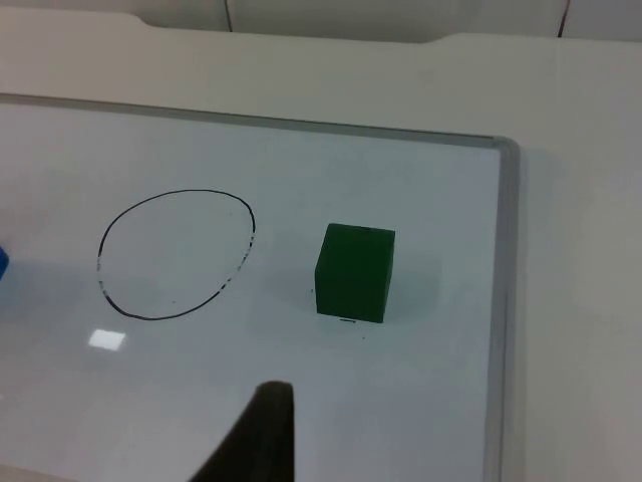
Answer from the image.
> To shift the view from the green cube seen at (353, 271) toward the circle, should the camera pan left or right?
left
> A curtain drawn across the picture starting from the right side would cover which first, the green cube seen at (353, 271) or the circle?
the green cube
> With a single light equally far from each, which of the circle or the green cube seen at (353, 271) would shade a tinier patch of the surface behind it?
the green cube
> Suppose someone pokes the whiteboard seen at (130, 392) so it slides left in the picture; does it go toward the centre or away from the centre of the frame?
away from the centre
